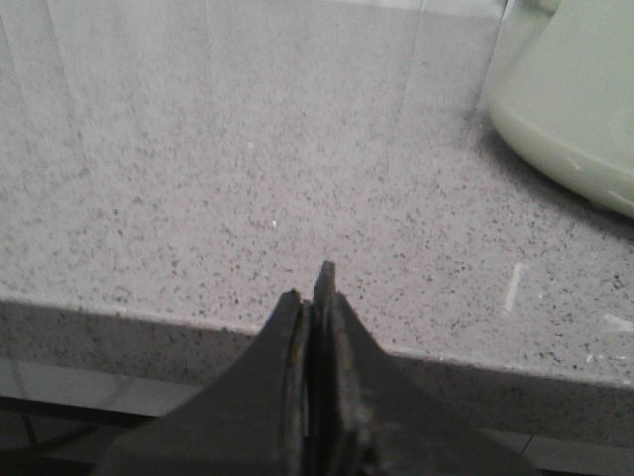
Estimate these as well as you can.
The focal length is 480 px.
Q: Looking at this photo, is pixel 290,73 farther from the camera than pixel 26,99?
a) Yes
b) No
A: a
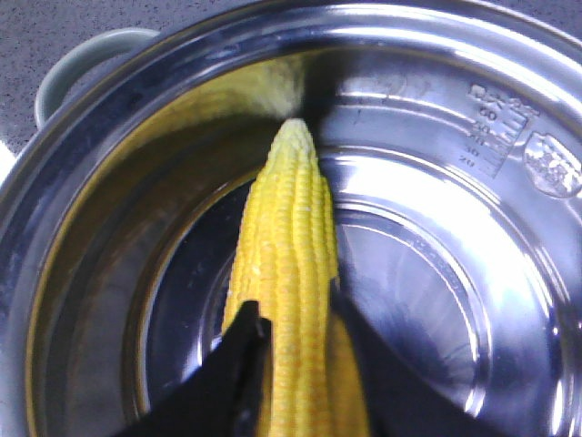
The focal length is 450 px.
Q: Looking at this photo, is pixel 474,401 farther from the camera than pixel 74,365?
a) No
b) Yes
A: b
